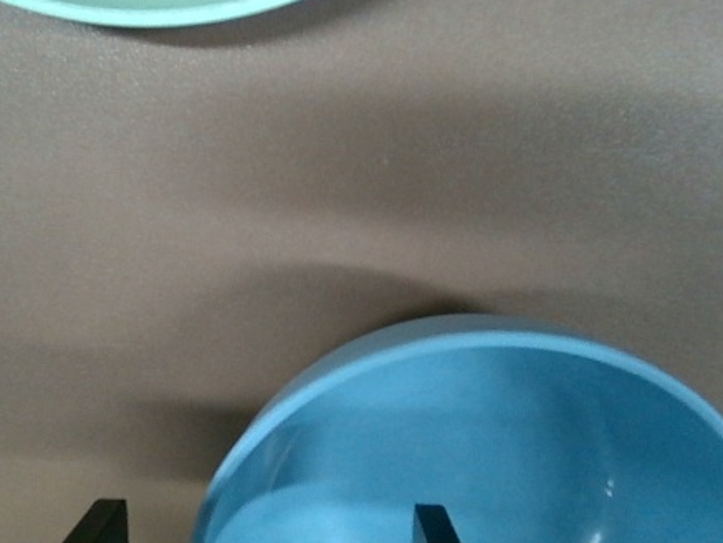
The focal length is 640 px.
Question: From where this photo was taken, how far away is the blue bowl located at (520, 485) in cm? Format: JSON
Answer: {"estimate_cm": 19.6}

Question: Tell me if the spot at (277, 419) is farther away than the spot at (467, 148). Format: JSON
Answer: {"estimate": false}

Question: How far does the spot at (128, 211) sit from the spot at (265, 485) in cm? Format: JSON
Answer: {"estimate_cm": 8.9}

